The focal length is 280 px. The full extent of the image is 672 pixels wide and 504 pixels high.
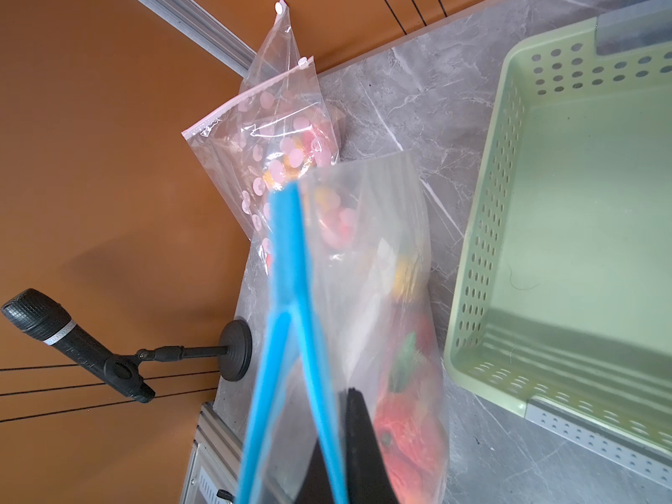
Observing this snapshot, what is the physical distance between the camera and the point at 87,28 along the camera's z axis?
46.4 centimetres

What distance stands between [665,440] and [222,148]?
599 millimetres

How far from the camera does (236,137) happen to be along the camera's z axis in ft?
1.605

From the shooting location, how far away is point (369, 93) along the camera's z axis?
0.491 meters

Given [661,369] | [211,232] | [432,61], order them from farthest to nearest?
[211,232] > [432,61] > [661,369]

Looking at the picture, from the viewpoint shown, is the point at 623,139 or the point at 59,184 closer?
the point at 623,139

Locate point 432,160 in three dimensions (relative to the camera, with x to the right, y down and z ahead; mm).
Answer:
(134, -118, 383)

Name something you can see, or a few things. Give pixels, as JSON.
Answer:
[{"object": "blue zipper", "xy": [287, 243]}]

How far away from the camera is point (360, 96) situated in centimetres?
50.4

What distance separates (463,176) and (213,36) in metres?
0.568

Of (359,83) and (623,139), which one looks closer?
(623,139)

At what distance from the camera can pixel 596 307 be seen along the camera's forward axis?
9.58 inches

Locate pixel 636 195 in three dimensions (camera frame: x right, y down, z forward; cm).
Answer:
(26.5, -4.6, 23.8)

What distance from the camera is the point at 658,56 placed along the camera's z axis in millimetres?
217

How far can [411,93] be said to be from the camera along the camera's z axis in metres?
0.429

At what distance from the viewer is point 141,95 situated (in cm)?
52.5

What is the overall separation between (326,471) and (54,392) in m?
0.647

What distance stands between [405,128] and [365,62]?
0.594 ft
